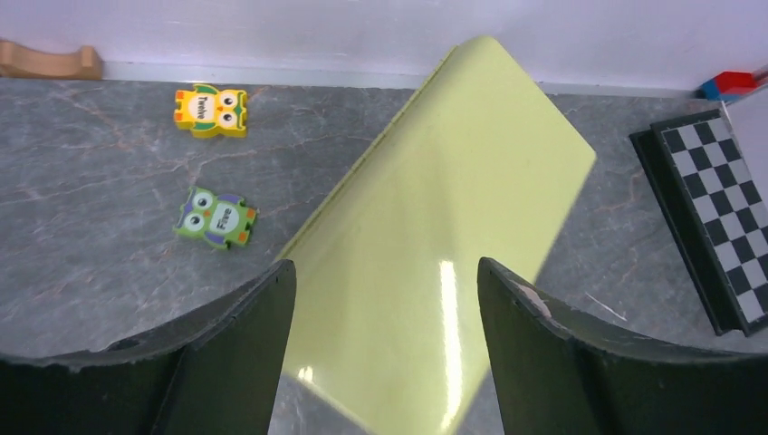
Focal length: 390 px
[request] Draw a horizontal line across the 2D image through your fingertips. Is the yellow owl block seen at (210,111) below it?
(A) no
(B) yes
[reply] (A) no
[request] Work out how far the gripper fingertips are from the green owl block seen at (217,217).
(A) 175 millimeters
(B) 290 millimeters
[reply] (B) 290 millimeters
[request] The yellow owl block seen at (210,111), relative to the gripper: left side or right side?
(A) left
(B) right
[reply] (A) left
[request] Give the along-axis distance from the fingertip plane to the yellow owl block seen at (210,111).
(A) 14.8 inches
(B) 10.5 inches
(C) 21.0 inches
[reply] (B) 10.5 inches
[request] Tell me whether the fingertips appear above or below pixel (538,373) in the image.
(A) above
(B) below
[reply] (A) above
